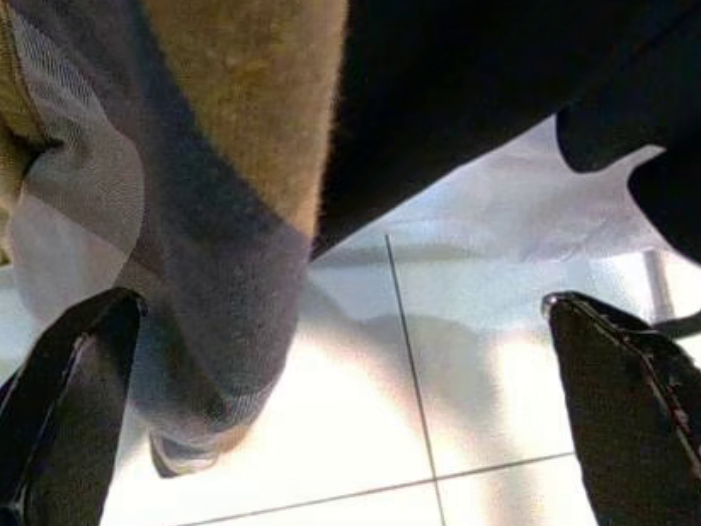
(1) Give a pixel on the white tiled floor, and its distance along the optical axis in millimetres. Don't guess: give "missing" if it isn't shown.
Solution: (337, 440), 691 millimeters
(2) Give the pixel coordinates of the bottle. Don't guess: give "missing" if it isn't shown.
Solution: missing
